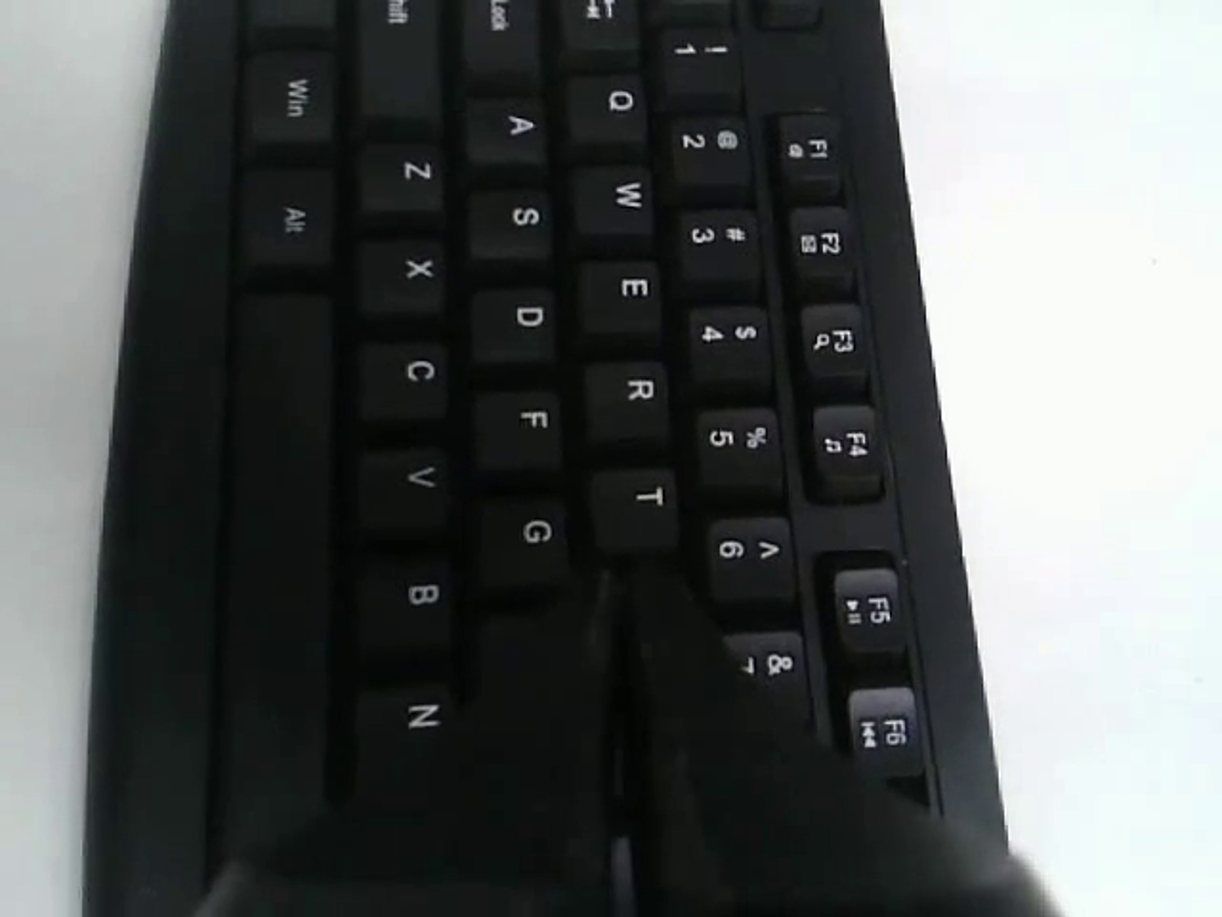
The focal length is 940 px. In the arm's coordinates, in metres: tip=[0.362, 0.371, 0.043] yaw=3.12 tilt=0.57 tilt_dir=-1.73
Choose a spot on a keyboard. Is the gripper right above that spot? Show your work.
Keyboard: pixel (524, 295)
Where the gripper would land: (598, 670)
Gap right in the image ≈ -0.014 m
Gap up in the image ≈ 0.064 m
Image right, in the arm's axes = (cos(yaw), sin(yaw)) = (cos(3.12), sin(3.12)) = (-1.000, 0.022)
Image up, in the arm's axes = (-sin(yaw), cos(yaw)) = (-0.022, -1.000)
Move = gap right × image right + gap up × image up = -0.014 × (-1.000, 0.022) + 0.064 × (-0.022, -1.000) = (0.013, -0.064) m
New position = tip + move = (0.362, 0.371) + (0.013, -0.064) = (0.375, 0.307) m
Distance to move = √(0.013² + (-0.064)²) = 0.065 m
Lined up (within 0.02 m)? 0.065 ≥ 0.02, so no
